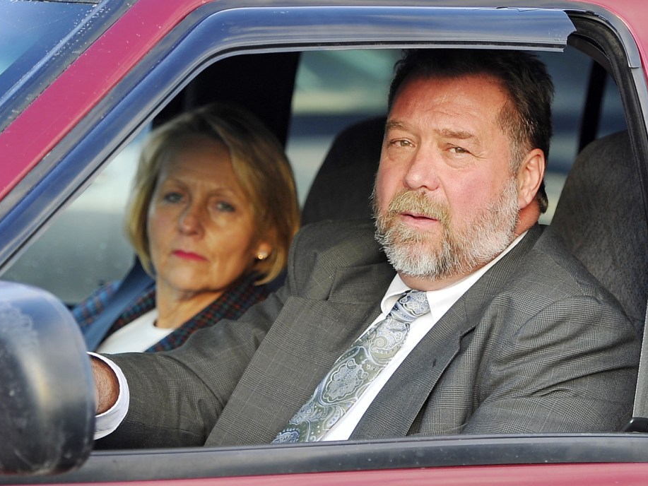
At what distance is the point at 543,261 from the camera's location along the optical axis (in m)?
3.99

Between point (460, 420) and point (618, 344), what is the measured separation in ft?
1.03

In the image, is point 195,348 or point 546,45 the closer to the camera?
point 546,45

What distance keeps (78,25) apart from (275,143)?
336 centimetres

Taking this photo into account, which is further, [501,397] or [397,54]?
[397,54]

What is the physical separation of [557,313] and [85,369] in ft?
5.75

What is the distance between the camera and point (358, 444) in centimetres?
272

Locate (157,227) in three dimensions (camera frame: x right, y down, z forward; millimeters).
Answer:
(-512, -47, 6280)

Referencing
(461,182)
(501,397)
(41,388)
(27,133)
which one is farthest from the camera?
(461,182)

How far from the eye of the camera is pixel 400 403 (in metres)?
3.73

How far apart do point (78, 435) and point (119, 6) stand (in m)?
0.96

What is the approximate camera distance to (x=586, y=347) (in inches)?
142

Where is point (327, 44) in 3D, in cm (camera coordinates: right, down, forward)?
(1, -28, 291)

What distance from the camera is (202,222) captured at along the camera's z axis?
20.0ft

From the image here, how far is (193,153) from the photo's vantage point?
20.5ft

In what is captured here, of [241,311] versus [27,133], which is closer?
[27,133]

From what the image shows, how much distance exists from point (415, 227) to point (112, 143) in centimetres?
173

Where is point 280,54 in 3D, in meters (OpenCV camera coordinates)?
(-0.13, -0.59, 6.33)

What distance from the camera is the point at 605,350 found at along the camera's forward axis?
361cm

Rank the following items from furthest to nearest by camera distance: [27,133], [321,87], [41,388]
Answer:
[321,87] → [27,133] → [41,388]

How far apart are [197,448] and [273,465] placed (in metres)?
0.10

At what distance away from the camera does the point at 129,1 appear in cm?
285

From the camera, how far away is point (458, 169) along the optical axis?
4.25 metres
